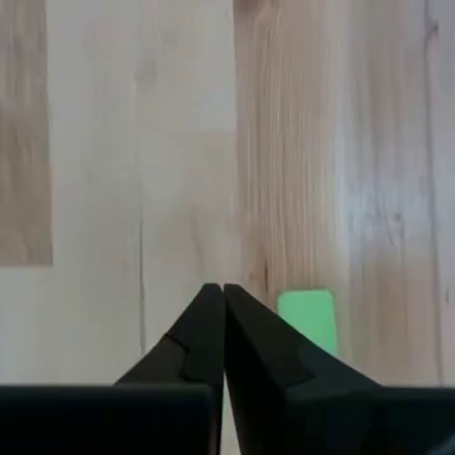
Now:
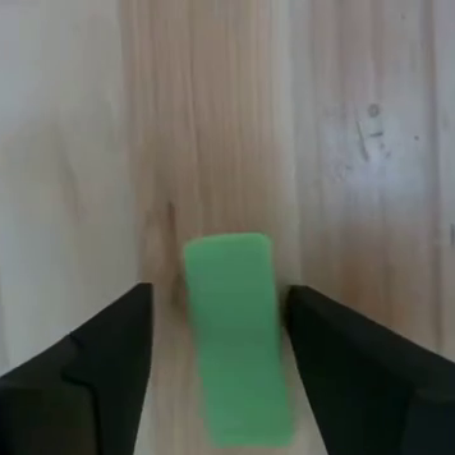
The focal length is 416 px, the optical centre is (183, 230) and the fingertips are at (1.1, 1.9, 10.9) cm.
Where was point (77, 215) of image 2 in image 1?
[203, 271]
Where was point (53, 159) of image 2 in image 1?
[187, 234]
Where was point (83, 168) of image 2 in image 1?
[208, 242]
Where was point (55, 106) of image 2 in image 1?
[191, 202]
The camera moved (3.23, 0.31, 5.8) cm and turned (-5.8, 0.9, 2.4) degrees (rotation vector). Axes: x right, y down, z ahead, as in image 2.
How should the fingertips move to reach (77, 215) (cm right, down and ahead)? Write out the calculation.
In image 1: (203, 271)
Lens distortion: small
With the camera's turn undone = (203, 271) rotated by (5.8, -0.9, -2.4) degrees = (197, 228)
Disparity in x = 197 - 77 = 120 px
Pixels from centre = 197 - 183 = 14 px
Depth = (focal length · move right - pixels from centre · move ahead) / disparity = (416 · 3.23 - 14 · 5.8) / 120 = (1343.68 - 81.2) / 120 = 1262.48 / 120 = 10.5 cm
Right of the camera = (x - centre x) · depth / focal length = (77 - 183) · 10.5 / 416 = -2.7 cm
Down from the camera = (y - centre y) · depth / focal length = (215 - 230) · 10.5 / 416 = -0.4 cm
Offset = (right, down, depth) - fingertips = (-2.7, -0.4, 10.5) - (1.1, 1.9, 10.9) = (-3.8, -2.3, -0.4) cm
Between the fingers? no
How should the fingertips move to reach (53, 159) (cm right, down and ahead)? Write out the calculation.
In image 1: (187, 234)
Lens distortion: small
With the camera's turn undone = (187, 234) rotated by (5.8, -0.9, -2.4) degrees = (180, 192)
Disparity in x = 180 - 53 = 127 px
Pixels from centre = 180 - 183 = -3 px
Depth = (focal length · move right - pixels from centre · move ahead) / disparity = (416 · 3.23 - (-3) · 5.8) / 127 = (1343.68 - (-17.4)) / 127 = 1361.08 / 127 = 10.7 cm
Right of the camera = (x - centre x) · depth / focal length = (53 - 183) · 10.7 / 416 = -3.3 cm
Down from the camera = (y - centre y) · depth / focal length = (159 - 230) · 10.7 / 416 = -1.8 cm
Offset = (right, down, depth) - fingertips = (-3.3, -1.8, 10.7) - (1.1, 1.9, 10.9) = (-4.4, -3.7, -0.2) cm
Between the fingers? no
